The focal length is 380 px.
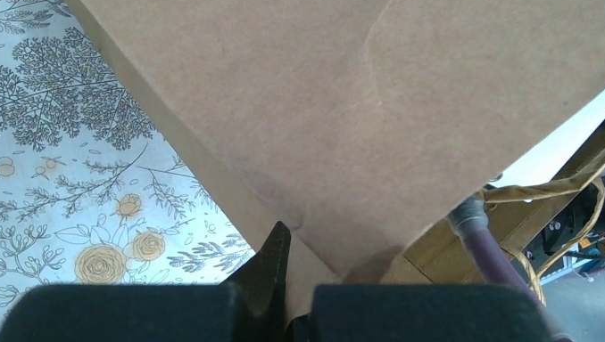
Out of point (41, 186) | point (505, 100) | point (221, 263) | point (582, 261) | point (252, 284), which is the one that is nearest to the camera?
point (252, 284)

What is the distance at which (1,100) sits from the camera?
28.6cm

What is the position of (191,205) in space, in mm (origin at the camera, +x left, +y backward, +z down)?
(100, -344, 31)

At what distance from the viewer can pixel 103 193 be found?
0.317m

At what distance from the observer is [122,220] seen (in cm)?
32.4

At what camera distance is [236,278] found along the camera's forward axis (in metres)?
0.088

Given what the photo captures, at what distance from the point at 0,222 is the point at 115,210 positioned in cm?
8.2

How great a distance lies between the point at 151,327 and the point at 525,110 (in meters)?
0.107

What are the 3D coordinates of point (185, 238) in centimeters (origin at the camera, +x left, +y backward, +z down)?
(10.6, -34.4, 6.1)

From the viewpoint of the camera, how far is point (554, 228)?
19.94 inches

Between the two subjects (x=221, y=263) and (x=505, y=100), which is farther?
(x=221, y=263)

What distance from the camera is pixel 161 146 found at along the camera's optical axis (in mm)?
331

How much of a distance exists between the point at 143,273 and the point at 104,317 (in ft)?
1.099

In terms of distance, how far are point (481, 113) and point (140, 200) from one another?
0.296 m

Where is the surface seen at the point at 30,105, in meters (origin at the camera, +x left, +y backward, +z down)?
(0.211, -0.293, -0.051)

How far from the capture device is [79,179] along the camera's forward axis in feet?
1.015

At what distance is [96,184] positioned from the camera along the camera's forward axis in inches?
12.37

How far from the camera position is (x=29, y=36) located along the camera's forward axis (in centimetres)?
28.9

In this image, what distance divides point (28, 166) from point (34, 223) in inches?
1.77

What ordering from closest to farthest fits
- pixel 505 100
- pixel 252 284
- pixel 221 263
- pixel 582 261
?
pixel 252 284
pixel 505 100
pixel 221 263
pixel 582 261

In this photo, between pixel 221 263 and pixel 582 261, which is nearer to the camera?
pixel 221 263

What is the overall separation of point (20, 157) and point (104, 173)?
0.061 meters

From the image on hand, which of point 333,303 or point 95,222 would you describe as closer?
point 333,303
